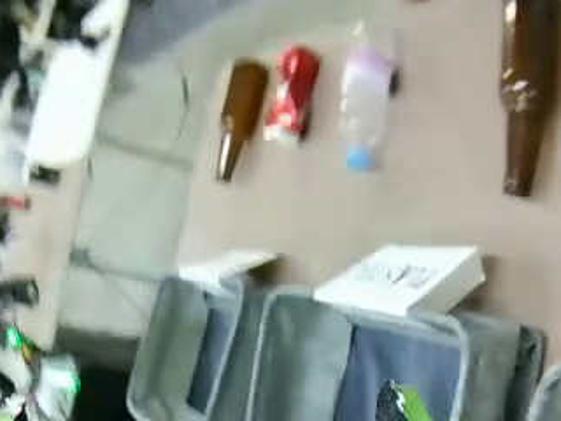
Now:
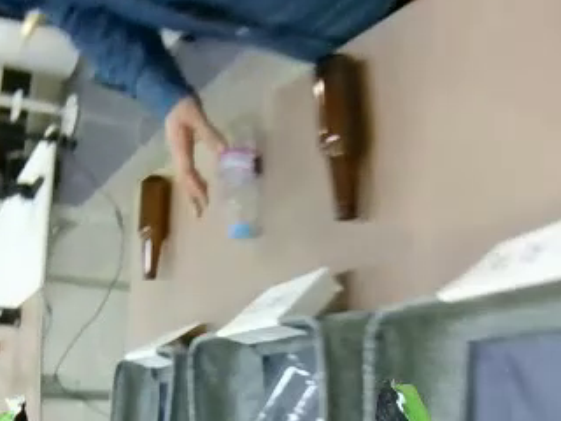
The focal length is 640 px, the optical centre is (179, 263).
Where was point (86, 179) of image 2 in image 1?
[151, 36]
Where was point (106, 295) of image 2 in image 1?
[155, 170]
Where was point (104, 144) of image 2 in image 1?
[177, 4]
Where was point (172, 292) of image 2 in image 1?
[248, 203]
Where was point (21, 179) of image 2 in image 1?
[86, 28]
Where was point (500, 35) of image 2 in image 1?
out of view
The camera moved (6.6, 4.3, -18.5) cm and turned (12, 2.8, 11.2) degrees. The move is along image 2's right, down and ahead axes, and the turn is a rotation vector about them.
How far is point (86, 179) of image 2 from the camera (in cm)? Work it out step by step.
Match in image 1: (151, 36)
Lens distortion: too large to triangulate
Depth ~ 455.0 cm
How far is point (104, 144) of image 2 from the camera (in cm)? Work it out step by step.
Match in image 1: (177, 4)
Lens distortion: too large to triangulate
Depth ~ 426.5 cm
